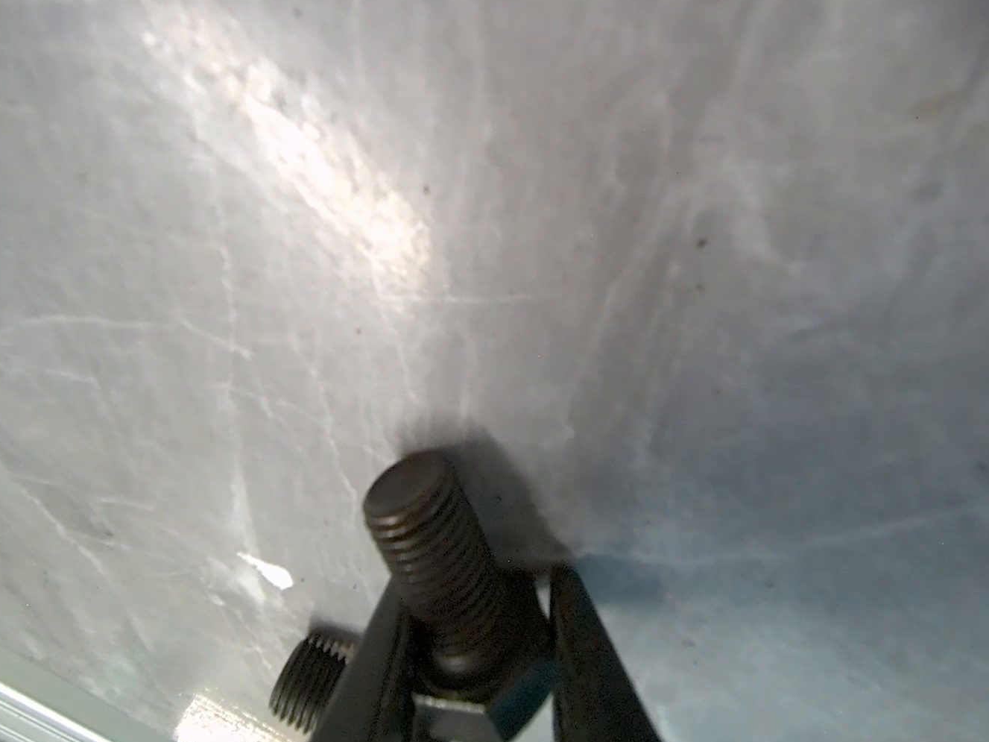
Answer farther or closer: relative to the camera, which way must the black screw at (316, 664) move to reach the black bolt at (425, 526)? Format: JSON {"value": "closer"}
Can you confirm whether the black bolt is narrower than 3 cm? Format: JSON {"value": true}
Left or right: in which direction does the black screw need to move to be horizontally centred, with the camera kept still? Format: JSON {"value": "right"}
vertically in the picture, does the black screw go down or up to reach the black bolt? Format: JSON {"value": "up"}
